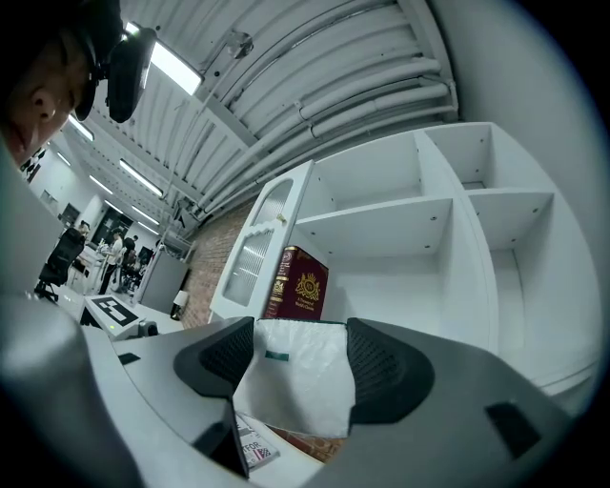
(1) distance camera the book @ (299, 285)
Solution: roughly 13.5 in
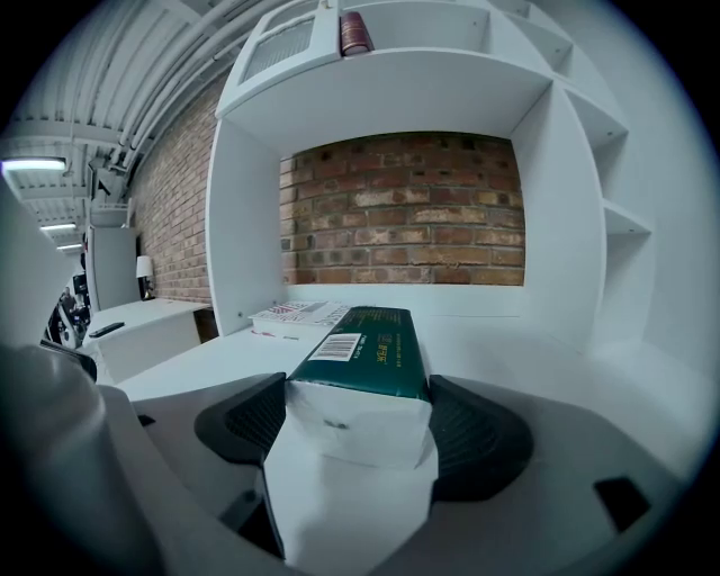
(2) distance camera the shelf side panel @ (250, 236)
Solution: roughly 14.8 in
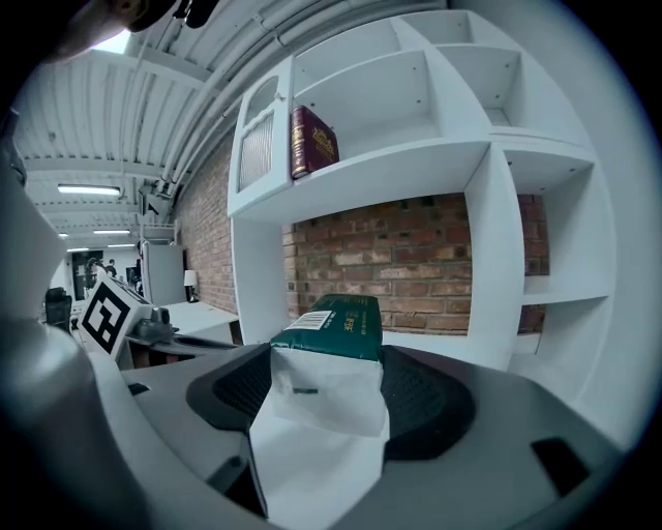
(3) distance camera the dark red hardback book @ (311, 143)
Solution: roughly 12.7 in
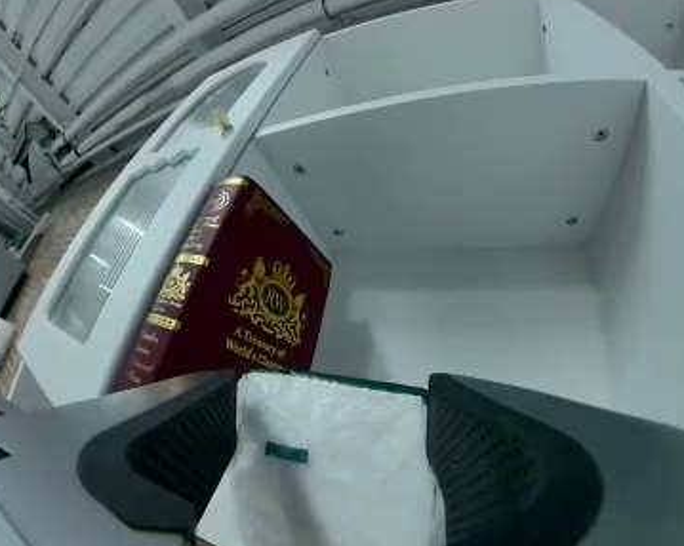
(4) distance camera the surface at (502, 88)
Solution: roughly 7.5 in
